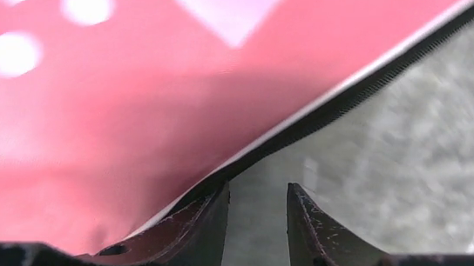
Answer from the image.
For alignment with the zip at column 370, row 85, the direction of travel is right.
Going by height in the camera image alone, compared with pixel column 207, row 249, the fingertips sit higher.
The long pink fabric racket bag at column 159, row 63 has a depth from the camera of 134 millimetres.
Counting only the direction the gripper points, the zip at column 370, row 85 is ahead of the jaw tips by 51 millimetres.
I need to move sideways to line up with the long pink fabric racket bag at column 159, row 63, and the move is 38 millimetres left.
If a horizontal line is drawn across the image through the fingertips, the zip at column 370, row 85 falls above it.
